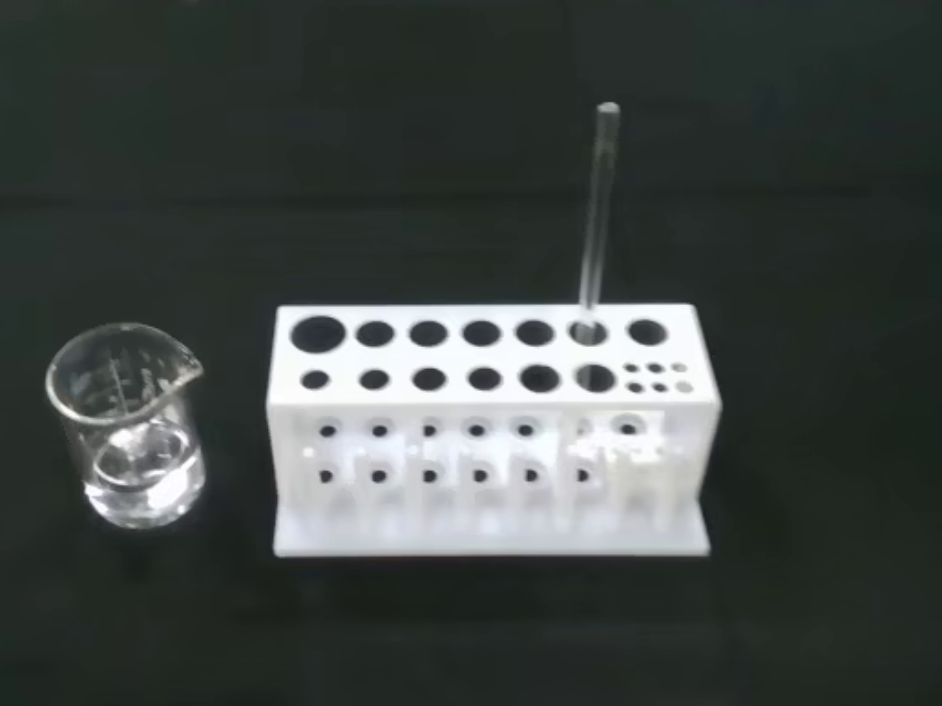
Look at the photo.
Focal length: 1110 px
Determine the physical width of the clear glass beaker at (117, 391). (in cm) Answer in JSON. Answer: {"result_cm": 7}
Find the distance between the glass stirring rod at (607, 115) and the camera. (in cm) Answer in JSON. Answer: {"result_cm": 48}
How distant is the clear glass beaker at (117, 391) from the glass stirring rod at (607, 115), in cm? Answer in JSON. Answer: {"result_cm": 31}
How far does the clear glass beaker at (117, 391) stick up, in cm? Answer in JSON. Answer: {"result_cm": 10}
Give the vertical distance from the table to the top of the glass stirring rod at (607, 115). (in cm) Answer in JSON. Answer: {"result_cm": 24}
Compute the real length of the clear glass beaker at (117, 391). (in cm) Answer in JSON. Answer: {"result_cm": 11}
